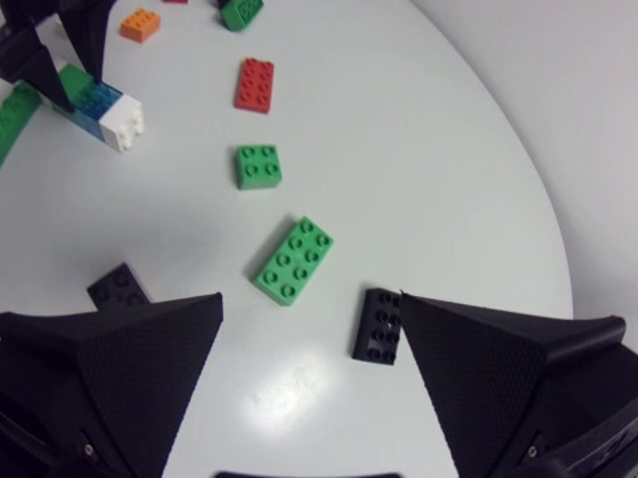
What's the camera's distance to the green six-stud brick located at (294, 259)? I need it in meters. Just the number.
0.219
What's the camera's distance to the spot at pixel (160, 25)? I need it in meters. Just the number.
0.232
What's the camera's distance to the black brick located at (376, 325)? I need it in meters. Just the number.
0.237
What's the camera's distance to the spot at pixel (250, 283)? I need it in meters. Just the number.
0.220
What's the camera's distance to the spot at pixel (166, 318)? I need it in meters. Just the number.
0.073
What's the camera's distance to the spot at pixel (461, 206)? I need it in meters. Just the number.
0.349
